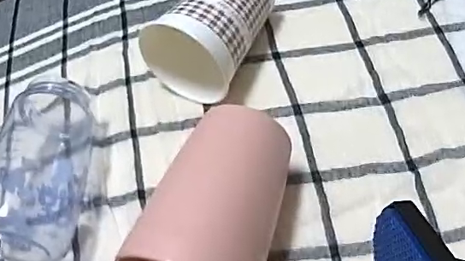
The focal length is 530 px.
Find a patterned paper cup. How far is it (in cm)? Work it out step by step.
Pixel: (208, 30)
Edge pixels: (174, 7), (250, 49)
Size in pixels = sqrt((250 - 174)^2 + (49 - 7)^2) = 87 px
Real size: about 6.0 cm
Depth = focal length * real size / size in pixels = 530 * 6.0 / 87 = 36.6 cm
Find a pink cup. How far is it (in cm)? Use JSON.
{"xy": [208, 222], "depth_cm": 24.4}
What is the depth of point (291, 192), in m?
0.31
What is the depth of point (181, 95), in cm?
39.7
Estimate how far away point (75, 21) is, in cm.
50.6
